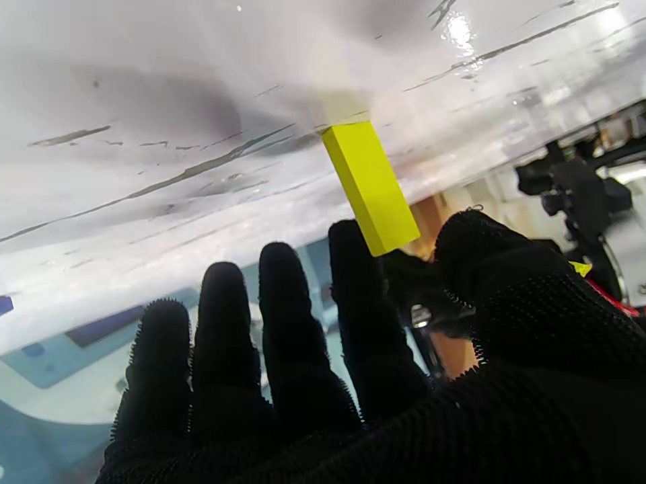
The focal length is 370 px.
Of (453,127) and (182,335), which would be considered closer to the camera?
(182,335)

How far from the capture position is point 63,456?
1.806 ft

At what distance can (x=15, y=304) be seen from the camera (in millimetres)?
187

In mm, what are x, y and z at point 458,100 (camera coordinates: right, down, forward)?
(57, -60, 152)

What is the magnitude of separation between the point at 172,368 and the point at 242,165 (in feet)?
0.222

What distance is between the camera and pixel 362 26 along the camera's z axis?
7.1 centimetres

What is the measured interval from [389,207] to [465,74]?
0.052 metres

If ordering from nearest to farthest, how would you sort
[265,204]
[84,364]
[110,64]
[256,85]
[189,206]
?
[110,64] → [256,85] → [189,206] → [265,204] → [84,364]

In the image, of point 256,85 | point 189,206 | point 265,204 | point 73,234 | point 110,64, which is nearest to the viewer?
point 110,64

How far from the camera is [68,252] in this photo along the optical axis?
0.136m

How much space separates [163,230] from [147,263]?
0.237 feet

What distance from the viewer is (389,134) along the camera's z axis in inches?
6.30

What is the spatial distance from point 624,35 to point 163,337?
8.88 inches

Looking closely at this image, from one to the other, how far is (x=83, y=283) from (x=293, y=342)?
143 millimetres

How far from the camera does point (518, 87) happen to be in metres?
0.175

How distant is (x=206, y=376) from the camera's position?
11.3 cm

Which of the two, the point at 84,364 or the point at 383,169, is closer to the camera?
the point at 383,169

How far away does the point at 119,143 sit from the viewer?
0.256 feet

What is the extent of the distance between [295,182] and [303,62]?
10.4 cm

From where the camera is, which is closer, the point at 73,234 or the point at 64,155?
the point at 64,155

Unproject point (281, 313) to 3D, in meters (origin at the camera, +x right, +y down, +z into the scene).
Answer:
(-0.014, 0.024, 0.124)

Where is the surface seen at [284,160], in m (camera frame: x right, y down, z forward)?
(-0.014, -0.030, 0.137)

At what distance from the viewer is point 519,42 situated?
0.113 m
